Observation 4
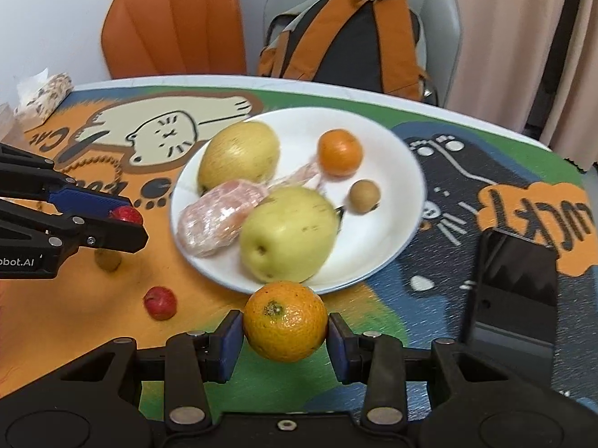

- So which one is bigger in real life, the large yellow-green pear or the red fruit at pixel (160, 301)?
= large yellow-green pear
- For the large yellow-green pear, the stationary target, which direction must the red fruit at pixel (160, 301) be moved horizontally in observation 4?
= right
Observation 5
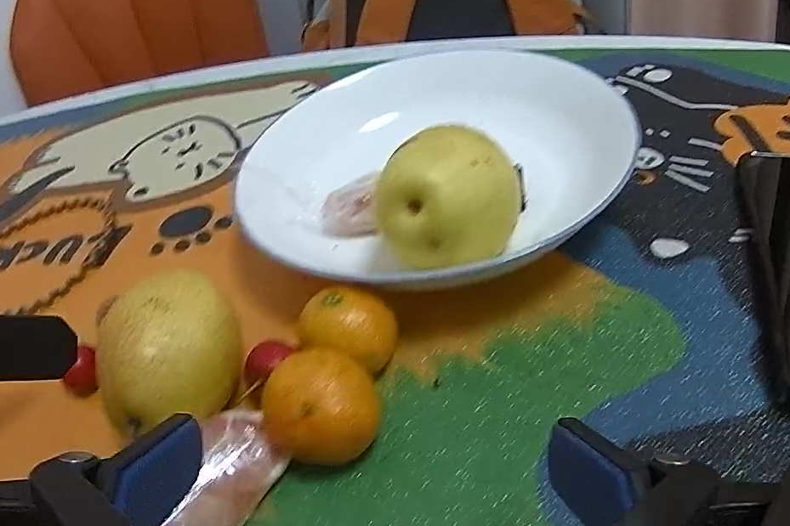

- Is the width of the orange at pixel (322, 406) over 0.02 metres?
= yes
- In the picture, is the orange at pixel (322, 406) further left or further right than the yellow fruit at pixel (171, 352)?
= right
